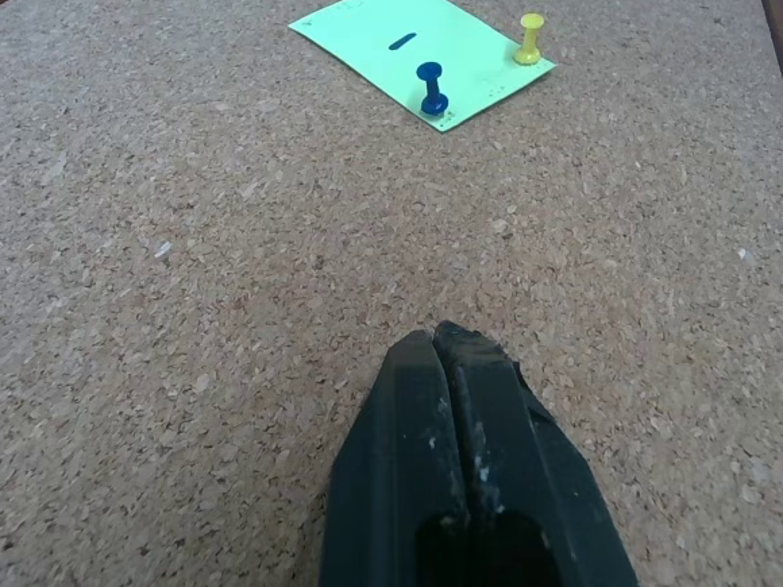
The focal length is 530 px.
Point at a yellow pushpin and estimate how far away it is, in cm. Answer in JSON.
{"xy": [525, 54], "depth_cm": 16.7}
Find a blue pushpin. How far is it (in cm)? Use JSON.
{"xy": [434, 105], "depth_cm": 14.9}
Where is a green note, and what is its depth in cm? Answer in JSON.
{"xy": [358, 29], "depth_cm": 17.9}
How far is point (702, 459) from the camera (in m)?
0.10
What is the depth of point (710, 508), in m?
0.09
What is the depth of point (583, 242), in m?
0.13
